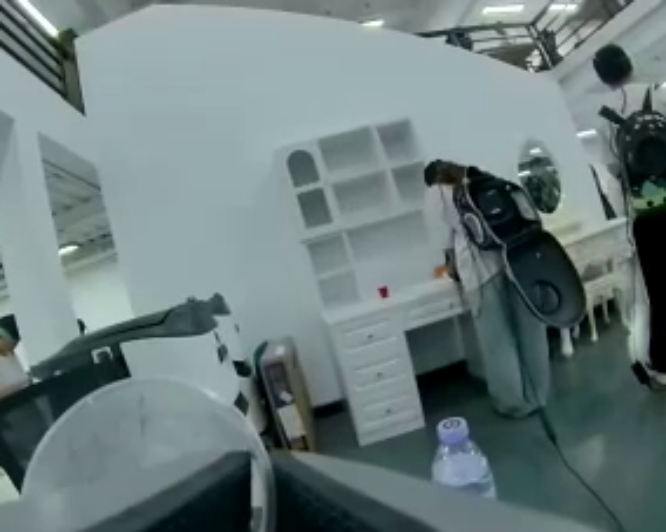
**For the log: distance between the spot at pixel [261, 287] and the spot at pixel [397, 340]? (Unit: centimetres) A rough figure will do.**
Estimated: 98 centimetres.

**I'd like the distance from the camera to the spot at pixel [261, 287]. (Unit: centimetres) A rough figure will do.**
Close to 234 centimetres.

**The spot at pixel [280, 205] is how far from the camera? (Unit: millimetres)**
It's 2366 millimetres away.

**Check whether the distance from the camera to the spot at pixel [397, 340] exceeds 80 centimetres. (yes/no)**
Yes.

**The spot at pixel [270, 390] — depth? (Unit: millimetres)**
Approximately 1715 millimetres.

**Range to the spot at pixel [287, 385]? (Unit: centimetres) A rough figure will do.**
Roughly 172 centimetres from the viewpoint.

